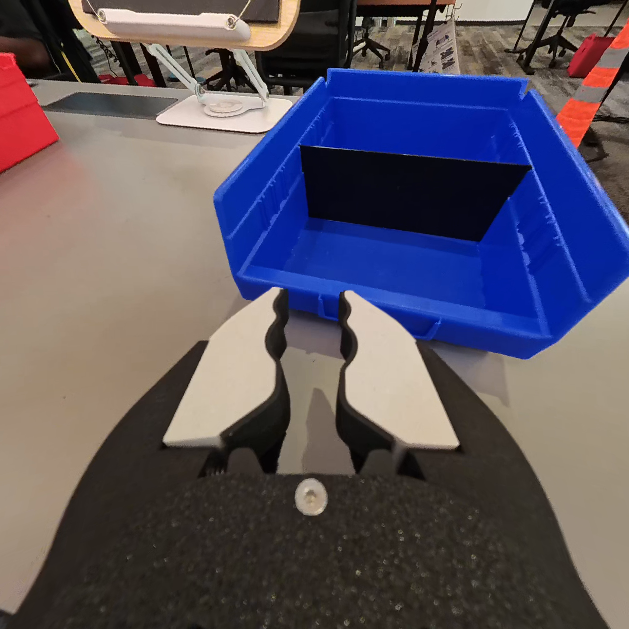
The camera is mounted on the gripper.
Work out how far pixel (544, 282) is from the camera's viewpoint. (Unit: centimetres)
16.7 centimetres, roughly.
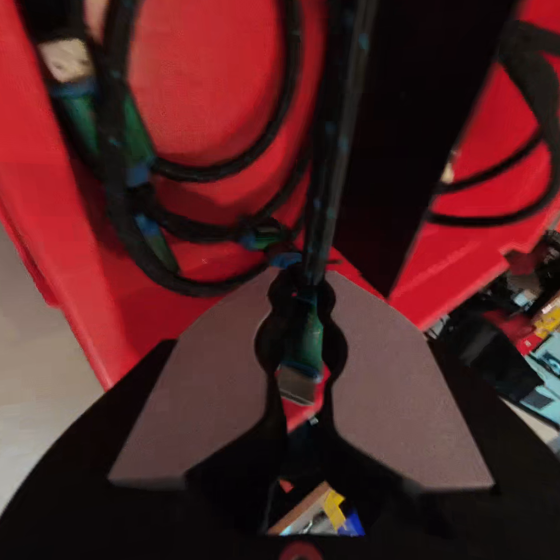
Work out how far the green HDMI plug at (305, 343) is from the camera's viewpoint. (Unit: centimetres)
12.7 centimetres, roughly.
